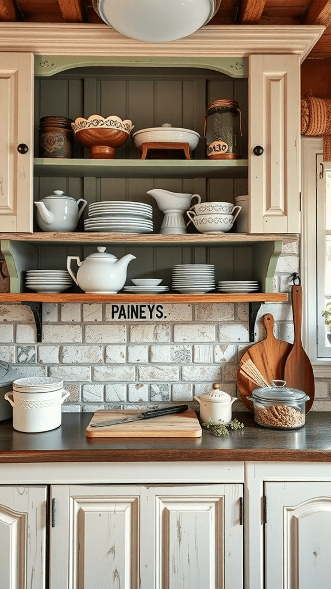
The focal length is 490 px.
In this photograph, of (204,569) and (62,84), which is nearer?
(204,569)

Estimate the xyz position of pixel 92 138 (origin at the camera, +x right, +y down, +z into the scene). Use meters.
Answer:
(-0.30, -0.64, 2.01)

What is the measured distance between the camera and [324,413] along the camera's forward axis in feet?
7.37

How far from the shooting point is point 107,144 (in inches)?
80.2

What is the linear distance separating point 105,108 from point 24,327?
3.53 ft

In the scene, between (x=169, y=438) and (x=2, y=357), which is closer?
(x=169, y=438)

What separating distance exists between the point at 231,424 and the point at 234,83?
1533 millimetres

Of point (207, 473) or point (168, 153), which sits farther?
point (168, 153)

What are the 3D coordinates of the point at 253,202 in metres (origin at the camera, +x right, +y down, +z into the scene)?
(0.35, -0.37, 1.95)

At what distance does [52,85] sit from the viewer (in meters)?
2.25

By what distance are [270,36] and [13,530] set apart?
81.9 inches

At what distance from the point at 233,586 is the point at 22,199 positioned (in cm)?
161

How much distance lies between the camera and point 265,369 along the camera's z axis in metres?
2.24

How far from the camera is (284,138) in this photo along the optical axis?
196cm

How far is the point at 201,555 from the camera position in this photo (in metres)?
1.67

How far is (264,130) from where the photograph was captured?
6.44 feet

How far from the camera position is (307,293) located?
2.28m

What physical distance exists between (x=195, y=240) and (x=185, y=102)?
73 cm

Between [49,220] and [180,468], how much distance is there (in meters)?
1.08

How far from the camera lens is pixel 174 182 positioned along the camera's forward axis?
2258mm

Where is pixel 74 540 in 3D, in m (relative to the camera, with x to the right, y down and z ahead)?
(-0.31, 0.85, 1.67)
